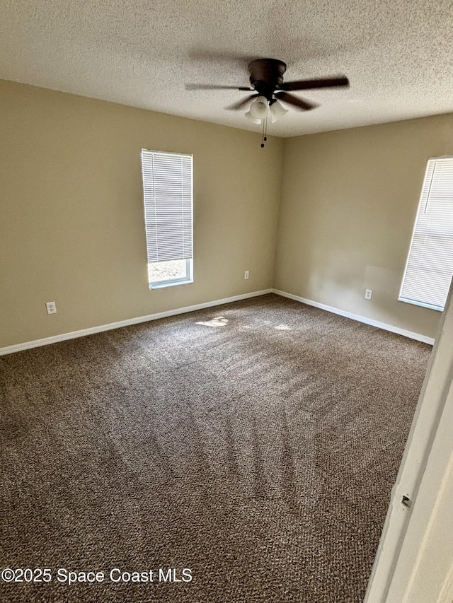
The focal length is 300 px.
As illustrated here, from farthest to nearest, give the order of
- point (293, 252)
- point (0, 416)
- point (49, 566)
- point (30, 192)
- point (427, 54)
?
point (293, 252) → point (30, 192) → point (0, 416) → point (427, 54) → point (49, 566)

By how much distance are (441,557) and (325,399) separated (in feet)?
6.11

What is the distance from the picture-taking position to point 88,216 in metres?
3.00

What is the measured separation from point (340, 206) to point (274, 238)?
3.86 feet

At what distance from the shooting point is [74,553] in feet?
4.25

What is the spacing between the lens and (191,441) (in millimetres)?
1916

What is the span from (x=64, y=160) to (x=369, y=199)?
326cm

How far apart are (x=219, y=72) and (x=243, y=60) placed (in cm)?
25

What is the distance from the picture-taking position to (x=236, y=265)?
14.4 ft

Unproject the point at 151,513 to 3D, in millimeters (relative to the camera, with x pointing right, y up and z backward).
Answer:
(-370, -1043, -1471)

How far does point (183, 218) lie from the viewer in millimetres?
3639

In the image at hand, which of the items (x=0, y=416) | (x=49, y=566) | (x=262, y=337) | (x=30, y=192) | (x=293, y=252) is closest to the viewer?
(x=49, y=566)

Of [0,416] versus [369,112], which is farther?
[369,112]

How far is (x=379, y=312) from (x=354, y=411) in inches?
73.3

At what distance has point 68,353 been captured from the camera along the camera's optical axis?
290cm

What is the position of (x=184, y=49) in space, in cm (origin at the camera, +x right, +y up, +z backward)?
(-25, 150, -178)

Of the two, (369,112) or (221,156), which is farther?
(221,156)

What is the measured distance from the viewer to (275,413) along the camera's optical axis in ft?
7.17

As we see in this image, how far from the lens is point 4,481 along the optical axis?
1.61 metres

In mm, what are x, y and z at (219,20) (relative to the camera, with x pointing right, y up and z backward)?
(-34, 1403, -1494)

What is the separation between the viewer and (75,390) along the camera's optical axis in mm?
2379

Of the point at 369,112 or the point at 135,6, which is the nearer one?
the point at 135,6

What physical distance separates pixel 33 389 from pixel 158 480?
1399mm
